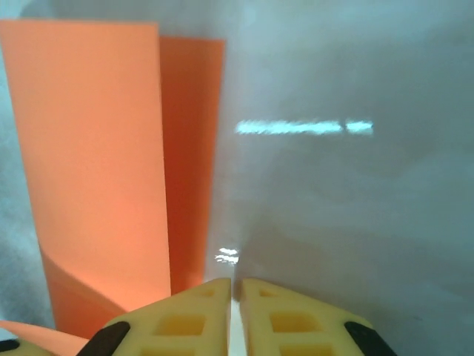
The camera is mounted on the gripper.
The remaining forward travel before the fingers are even with the orange paper at (84, 78) is 3.5 centimeters.
To center the orange paper at (84, 78) on the tool axis, the gripper moves 5.2 centimeters to the left and 6.1 centimeters up.
